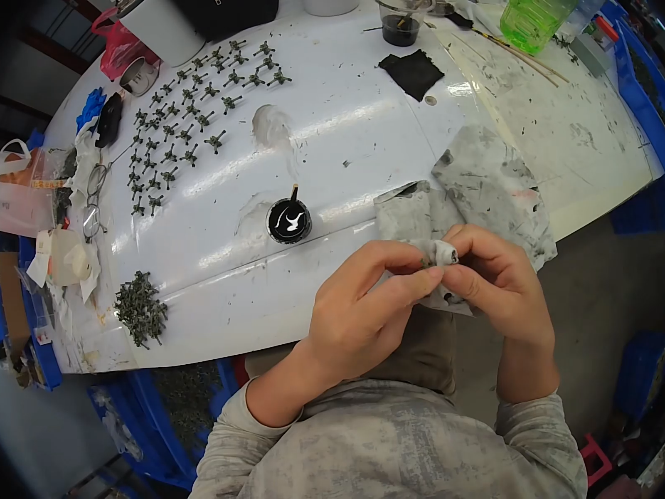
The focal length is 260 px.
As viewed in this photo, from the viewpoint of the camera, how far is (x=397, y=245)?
14.9cm

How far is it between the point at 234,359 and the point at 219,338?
289mm

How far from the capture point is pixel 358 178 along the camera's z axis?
9.22 inches

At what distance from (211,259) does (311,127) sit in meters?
0.172

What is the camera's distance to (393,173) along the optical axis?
230mm

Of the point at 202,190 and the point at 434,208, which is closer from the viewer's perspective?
the point at 434,208

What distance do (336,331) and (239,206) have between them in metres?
0.173

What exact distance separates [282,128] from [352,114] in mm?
74

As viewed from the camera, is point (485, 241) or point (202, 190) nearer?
point (485, 241)

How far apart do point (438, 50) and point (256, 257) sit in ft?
1.076

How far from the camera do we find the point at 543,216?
202 mm

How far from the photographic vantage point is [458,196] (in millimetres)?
208

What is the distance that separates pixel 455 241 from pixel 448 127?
141 millimetres

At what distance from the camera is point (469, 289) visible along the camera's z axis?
0.155 metres

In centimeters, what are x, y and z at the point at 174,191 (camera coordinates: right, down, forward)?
(-19.1, -7.0, 26.1)

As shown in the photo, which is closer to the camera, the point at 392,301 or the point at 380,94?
the point at 392,301

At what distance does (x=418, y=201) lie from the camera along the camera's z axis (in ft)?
0.676

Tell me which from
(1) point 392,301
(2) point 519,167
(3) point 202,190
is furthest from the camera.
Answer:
(3) point 202,190

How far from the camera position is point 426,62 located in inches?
8.87

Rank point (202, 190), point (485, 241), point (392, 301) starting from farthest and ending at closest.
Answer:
point (202, 190) → point (485, 241) → point (392, 301)

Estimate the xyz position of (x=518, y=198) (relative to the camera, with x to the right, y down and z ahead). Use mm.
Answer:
(192, -54, 210)

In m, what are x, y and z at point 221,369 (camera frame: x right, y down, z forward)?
(-0.252, 0.266, 0.489)

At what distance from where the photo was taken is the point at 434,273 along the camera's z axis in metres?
0.149
